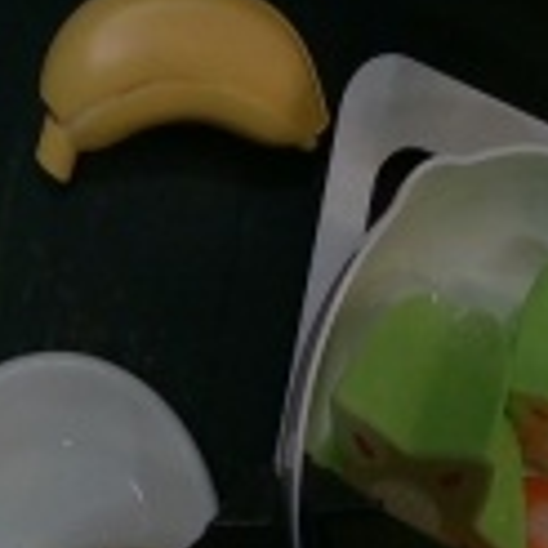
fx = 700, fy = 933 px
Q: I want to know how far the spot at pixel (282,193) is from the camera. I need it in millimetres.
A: Close to 251 millimetres.
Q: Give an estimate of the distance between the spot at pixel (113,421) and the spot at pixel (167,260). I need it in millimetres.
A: Roughly 46 millimetres.
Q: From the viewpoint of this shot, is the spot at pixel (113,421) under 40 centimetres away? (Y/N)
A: Y
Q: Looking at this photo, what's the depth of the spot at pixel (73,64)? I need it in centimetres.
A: 22.7 centimetres.
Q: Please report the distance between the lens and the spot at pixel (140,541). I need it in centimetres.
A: 21.7 centimetres from the camera.
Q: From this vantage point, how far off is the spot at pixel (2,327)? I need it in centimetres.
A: Looks like 22.7 centimetres.
